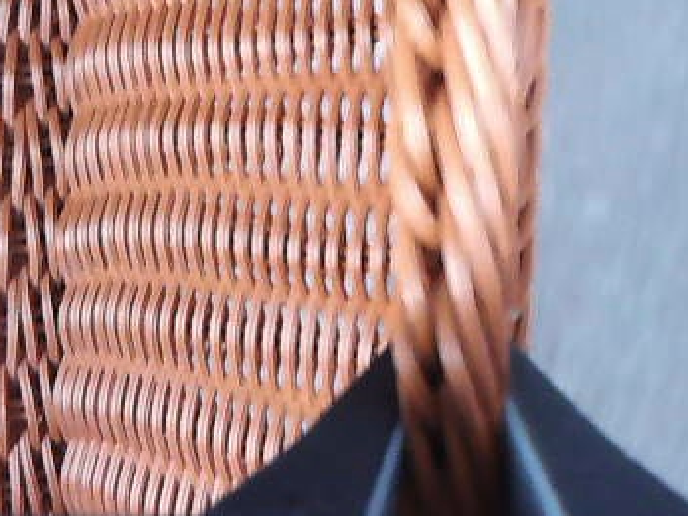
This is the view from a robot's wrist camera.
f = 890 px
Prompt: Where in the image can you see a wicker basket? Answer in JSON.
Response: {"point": [459, 105]}

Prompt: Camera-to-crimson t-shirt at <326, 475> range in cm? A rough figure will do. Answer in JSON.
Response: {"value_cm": null}

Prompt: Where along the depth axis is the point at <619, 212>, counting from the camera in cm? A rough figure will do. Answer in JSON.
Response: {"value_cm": 40}

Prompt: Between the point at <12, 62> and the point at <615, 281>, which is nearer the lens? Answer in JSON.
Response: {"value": "point at <12, 62>"}

